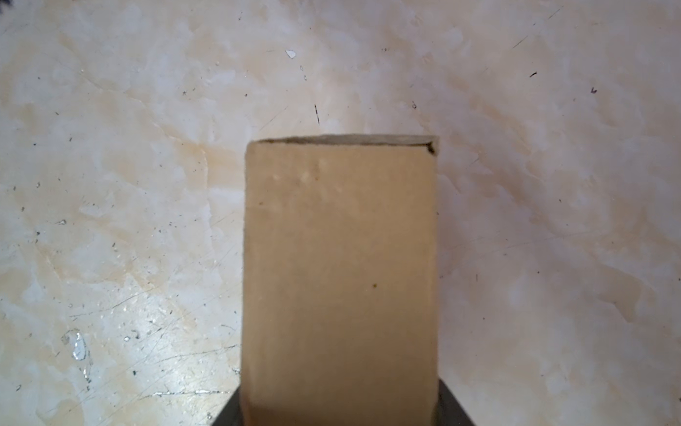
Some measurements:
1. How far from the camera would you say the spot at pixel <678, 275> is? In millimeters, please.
around 247 mm
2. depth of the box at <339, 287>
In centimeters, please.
around 8.1 cm
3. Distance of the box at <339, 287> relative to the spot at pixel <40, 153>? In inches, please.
around 10.7 in
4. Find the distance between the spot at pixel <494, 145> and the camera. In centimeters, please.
around 24.9 cm
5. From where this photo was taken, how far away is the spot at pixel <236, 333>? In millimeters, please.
around 229 mm
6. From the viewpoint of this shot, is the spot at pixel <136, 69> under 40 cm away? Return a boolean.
true
